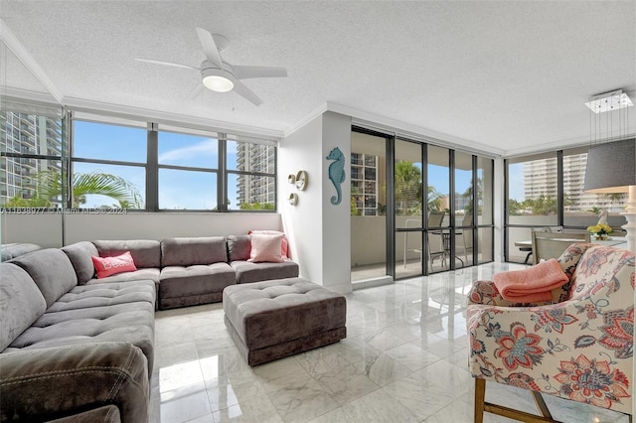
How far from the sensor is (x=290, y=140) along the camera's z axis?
447 centimetres

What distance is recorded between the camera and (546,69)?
2562 mm

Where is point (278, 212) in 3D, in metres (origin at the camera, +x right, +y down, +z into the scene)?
(-0.70, 0.03, 4.80)

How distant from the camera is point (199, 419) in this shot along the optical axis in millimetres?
1460

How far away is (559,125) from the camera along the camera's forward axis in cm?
426

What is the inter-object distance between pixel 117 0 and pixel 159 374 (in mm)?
2544

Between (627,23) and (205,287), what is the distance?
175 inches

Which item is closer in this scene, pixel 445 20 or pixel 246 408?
pixel 246 408

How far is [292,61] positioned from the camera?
2498 mm

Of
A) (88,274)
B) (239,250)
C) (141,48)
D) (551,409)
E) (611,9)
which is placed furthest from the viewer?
(239,250)

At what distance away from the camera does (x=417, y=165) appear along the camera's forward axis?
15.6 feet

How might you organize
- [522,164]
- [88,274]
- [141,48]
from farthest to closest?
[522,164] > [88,274] > [141,48]

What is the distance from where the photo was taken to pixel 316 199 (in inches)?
147

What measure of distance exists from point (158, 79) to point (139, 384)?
9.65ft

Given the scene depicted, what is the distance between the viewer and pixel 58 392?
79cm

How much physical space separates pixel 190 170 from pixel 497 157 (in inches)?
249

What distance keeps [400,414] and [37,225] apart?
3799 mm

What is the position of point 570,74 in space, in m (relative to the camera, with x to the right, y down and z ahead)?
(2.50, -1.35, 2.67)

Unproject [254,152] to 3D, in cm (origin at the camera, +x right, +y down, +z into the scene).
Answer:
(-111, -104, 477)

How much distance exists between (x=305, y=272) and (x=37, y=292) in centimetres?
276

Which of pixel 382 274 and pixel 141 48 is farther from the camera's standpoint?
pixel 382 274

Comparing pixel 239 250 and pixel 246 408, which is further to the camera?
pixel 239 250

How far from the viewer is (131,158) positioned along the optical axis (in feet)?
12.6
